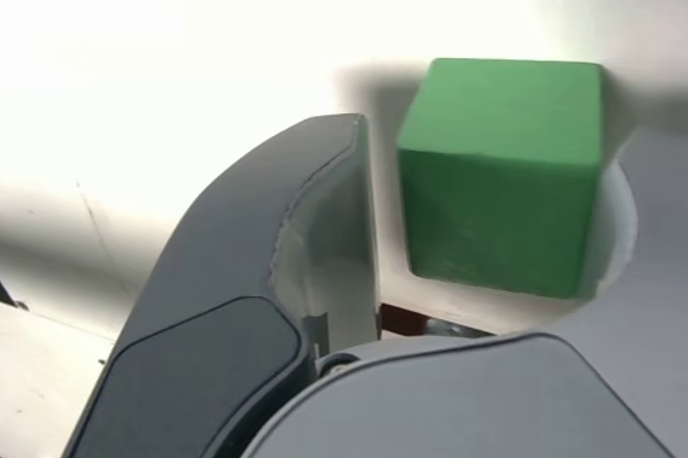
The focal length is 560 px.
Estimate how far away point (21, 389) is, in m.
0.435
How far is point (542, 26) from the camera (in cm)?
12.9
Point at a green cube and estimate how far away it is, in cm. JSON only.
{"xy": [498, 145], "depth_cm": 10.5}
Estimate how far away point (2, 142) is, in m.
0.227
